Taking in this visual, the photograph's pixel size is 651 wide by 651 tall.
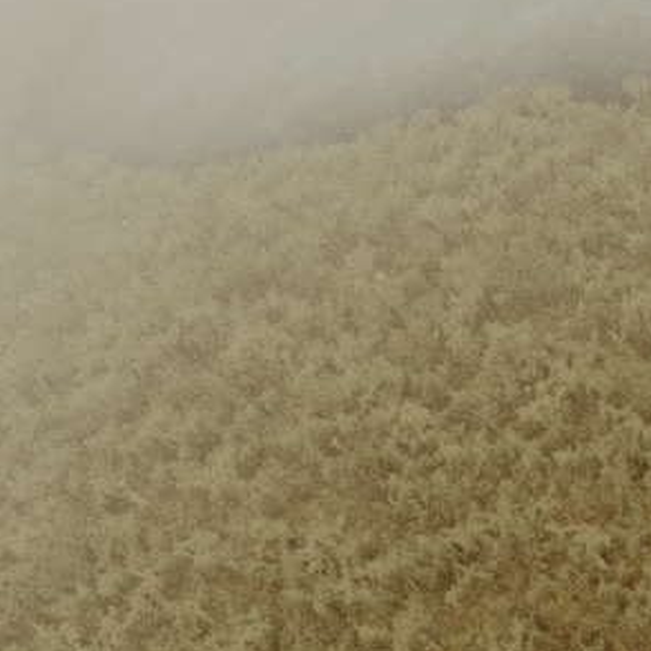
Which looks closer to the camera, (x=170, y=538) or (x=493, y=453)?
(x=493, y=453)

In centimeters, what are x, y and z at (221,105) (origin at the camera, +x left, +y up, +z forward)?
(194, 443, 1522)

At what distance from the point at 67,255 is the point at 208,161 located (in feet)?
8.71

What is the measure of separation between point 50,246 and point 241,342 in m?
5.47

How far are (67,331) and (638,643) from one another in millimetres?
8368

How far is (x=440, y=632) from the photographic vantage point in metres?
5.17

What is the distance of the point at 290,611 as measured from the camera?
6.05 metres

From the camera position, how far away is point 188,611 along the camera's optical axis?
20.0 feet

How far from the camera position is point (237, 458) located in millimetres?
7287

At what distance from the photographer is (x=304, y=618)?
5.89 meters

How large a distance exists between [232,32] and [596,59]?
10.8 meters

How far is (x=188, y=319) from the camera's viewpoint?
9.01 meters

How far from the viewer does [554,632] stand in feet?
15.9

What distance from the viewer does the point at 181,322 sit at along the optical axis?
30.4 ft

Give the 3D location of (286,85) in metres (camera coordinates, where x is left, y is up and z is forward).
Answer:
(0.65, 4.75, 14.69)

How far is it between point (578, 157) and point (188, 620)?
21.4 feet

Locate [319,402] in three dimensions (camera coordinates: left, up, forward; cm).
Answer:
(0, -77, 719)

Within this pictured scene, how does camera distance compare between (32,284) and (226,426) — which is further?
(32,284)

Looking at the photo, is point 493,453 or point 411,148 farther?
point 411,148

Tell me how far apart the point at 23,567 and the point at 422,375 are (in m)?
4.06

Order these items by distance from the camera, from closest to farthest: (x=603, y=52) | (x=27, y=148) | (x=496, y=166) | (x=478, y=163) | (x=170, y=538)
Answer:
1. (x=170, y=538)
2. (x=496, y=166)
3. (x=478, y=163)
4. (x=603, y=52)
5. (x=27, y=148)

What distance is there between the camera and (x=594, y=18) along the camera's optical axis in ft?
37.9

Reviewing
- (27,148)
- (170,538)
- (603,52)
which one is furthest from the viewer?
(27,148)
